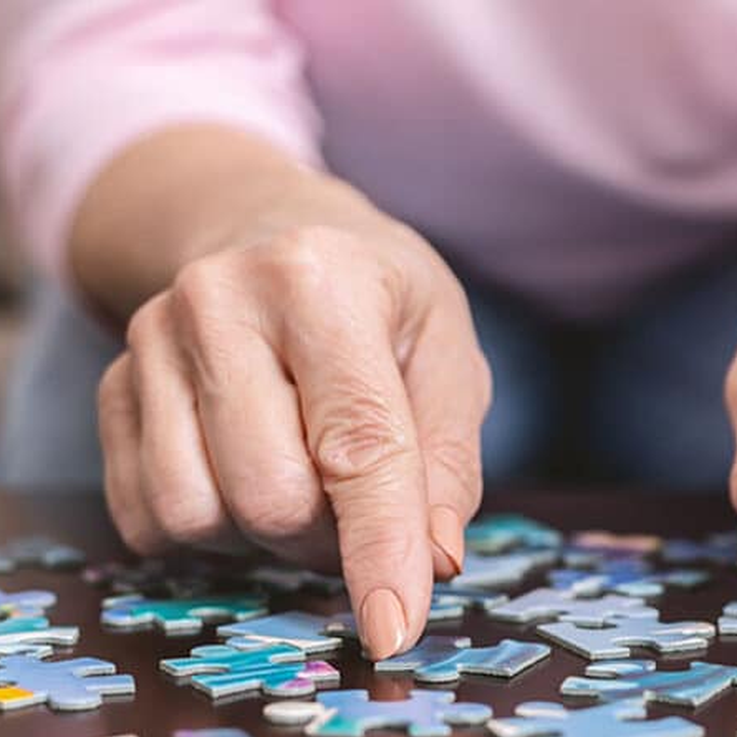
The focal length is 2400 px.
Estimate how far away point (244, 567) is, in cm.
42.8
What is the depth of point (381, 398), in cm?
38.0
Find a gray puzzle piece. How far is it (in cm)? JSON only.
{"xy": [593, 731], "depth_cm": 31.1}
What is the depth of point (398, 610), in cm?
35.8
